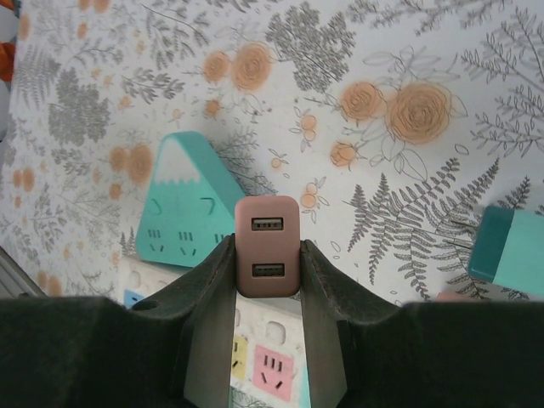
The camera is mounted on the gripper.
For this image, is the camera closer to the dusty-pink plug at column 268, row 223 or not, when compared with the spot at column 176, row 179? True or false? true
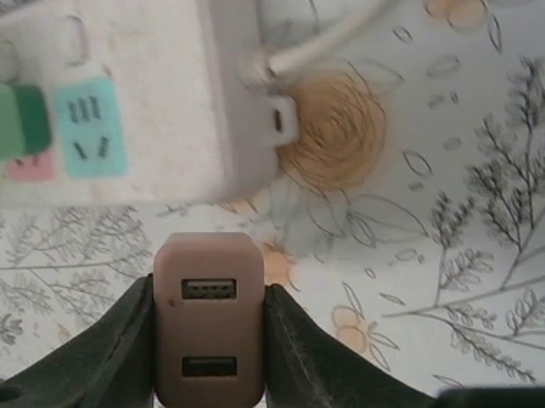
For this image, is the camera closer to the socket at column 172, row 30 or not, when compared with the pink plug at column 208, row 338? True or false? false
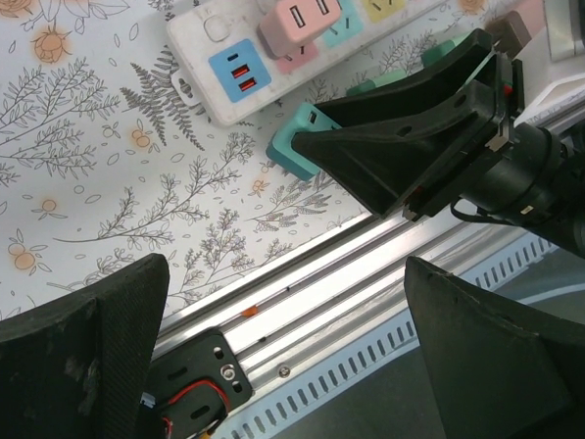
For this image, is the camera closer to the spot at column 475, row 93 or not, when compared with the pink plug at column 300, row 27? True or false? true
